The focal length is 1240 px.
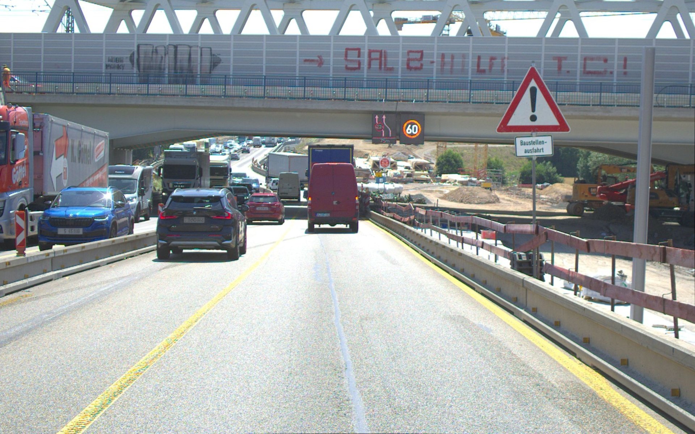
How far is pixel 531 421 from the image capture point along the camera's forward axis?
27.8ft

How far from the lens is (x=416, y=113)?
67.9 metres

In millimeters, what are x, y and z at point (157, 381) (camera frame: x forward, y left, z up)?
(10092, 1529, -1361)

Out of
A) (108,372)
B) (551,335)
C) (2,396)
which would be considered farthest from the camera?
(551,335)

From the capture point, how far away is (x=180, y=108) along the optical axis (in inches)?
2859

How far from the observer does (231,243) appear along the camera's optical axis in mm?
26708

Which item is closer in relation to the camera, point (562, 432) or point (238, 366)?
point (562, 432)

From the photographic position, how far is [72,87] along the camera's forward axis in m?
75.9

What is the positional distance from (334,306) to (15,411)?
846 centimetres

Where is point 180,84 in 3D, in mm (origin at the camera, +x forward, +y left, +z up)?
(73950, 9813, 7585)

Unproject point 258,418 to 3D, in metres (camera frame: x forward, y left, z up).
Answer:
(8.41, 0.59, -1.39)

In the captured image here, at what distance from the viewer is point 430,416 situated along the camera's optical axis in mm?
8595

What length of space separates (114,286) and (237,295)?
7.65 ft

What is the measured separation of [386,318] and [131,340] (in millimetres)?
3665

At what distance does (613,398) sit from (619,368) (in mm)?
832

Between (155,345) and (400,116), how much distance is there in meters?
56.4

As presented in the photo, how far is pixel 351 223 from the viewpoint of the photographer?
46.3 metres

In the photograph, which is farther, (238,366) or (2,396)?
(238,366)

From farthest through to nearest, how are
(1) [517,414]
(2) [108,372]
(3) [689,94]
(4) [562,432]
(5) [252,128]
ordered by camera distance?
1. (5) [252,128]
2. (3) [689,94]
3. (2) [108,372]
4. (1) [517,414]
5. (4) [562,432]

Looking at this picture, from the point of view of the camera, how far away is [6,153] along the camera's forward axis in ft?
105

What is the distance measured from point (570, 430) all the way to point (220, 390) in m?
2.84

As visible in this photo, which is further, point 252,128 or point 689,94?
point 252,128

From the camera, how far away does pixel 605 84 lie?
78573 millimetres
